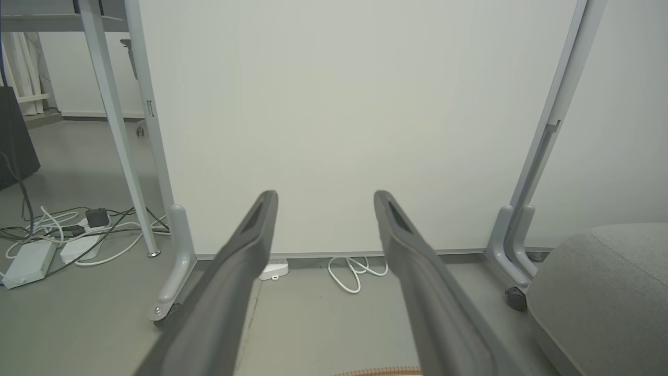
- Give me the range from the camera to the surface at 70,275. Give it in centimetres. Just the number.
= 72.5
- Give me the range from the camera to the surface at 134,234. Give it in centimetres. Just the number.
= 92.5
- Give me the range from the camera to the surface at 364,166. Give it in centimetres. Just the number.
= 67.0
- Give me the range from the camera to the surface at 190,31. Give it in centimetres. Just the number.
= 51.2
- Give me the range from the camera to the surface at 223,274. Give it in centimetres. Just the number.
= 6.8
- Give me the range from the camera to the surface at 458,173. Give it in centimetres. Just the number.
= 70.2
